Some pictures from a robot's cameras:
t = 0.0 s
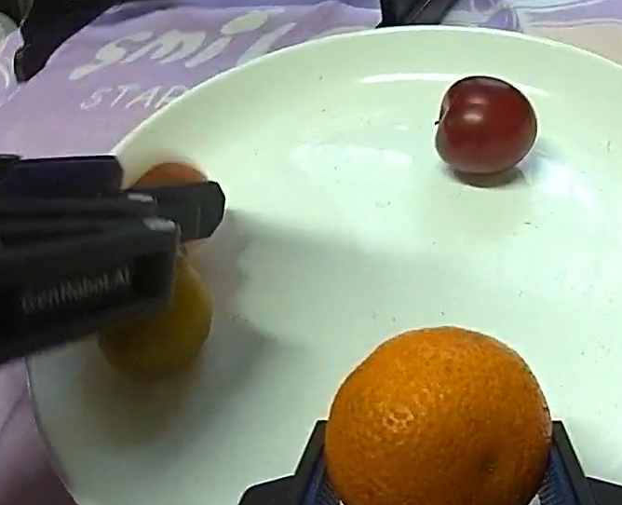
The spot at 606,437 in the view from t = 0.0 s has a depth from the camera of 13 cm.
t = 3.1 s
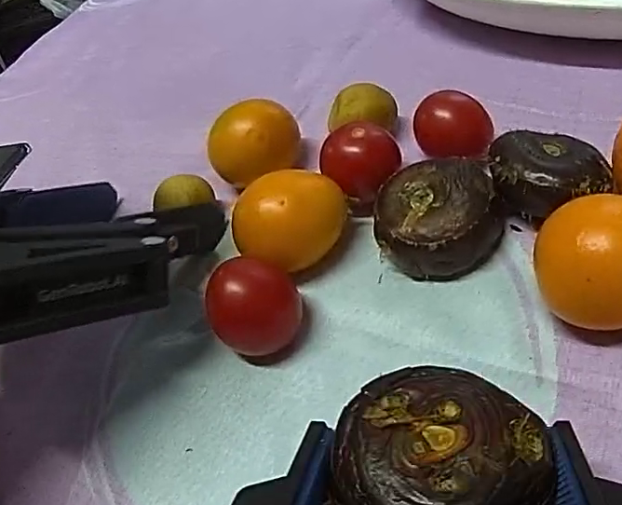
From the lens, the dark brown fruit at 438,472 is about 10 cm away.
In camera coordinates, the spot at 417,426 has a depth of 10 cm.
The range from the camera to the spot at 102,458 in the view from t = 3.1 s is 18 cm.
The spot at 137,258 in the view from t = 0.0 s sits 12 cm from the camera.
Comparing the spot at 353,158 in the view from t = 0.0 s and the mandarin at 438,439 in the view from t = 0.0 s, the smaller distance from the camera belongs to the mandarin at 438,439 in the view from t = 0.0 s.
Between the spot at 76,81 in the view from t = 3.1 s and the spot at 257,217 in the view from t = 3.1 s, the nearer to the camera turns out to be the spot at 257,217 in the view from t = 3.1 s.
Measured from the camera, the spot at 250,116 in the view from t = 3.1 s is 22 cm away.
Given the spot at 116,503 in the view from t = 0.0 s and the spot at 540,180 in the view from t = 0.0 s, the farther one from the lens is the spot at 540,180 in the view from t = 0.0 s.
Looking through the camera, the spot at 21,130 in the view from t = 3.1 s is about 39 cm away.
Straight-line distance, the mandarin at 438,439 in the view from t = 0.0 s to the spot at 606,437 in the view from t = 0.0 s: 8 cm.
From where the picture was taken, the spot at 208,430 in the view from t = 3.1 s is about 17 cm away.
